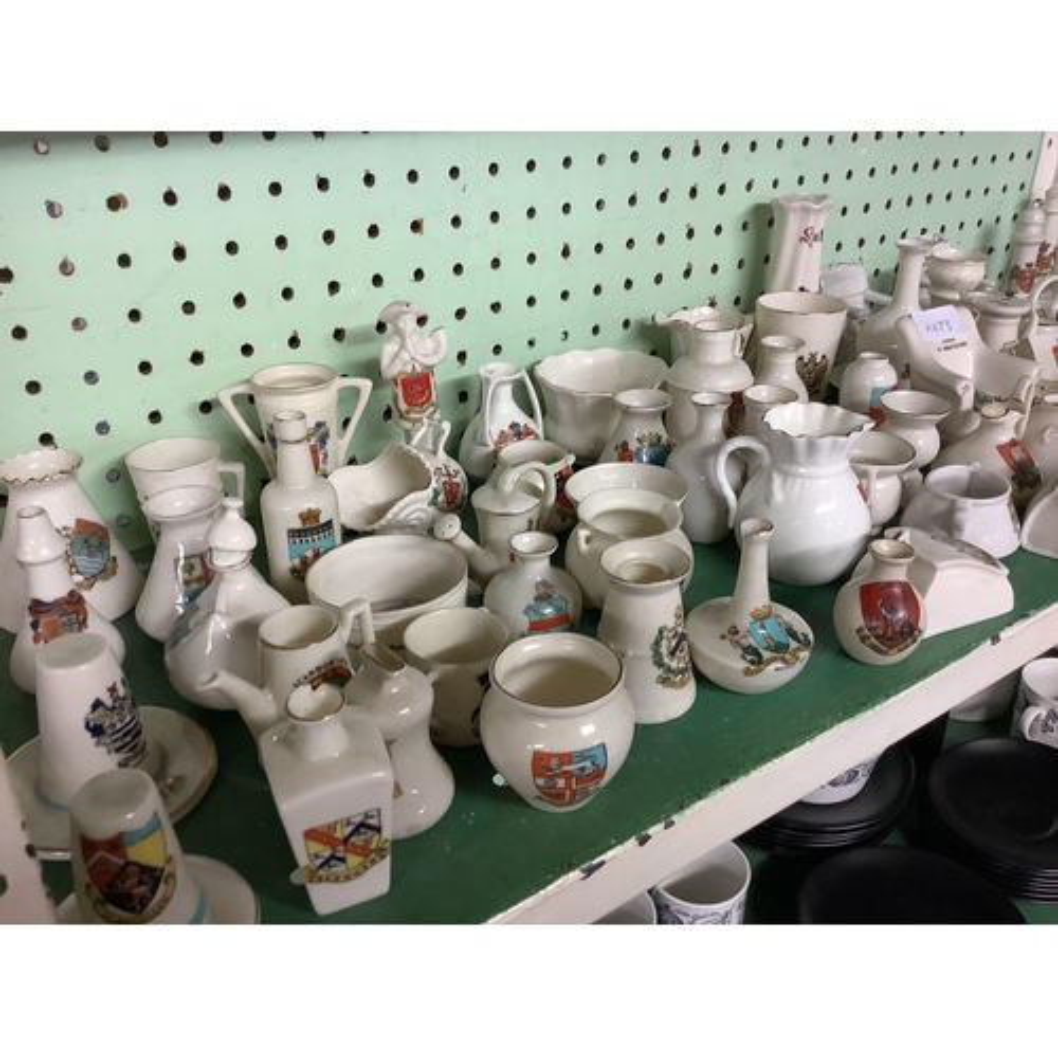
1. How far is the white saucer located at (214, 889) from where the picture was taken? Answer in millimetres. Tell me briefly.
The camera is 457mm from the white saucer located at (214, 889).
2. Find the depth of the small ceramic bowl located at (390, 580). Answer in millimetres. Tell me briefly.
Maybe 578mm.
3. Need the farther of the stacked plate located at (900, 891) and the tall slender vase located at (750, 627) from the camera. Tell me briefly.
Farther: the stacked plate
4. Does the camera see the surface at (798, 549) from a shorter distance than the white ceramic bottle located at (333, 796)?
no
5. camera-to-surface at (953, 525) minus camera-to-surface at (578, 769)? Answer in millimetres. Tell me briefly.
143mm more distance.
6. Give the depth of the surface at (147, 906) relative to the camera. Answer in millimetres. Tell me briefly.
431mm or so.
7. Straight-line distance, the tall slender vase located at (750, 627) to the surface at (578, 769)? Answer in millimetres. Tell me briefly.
Looks like 109mm.
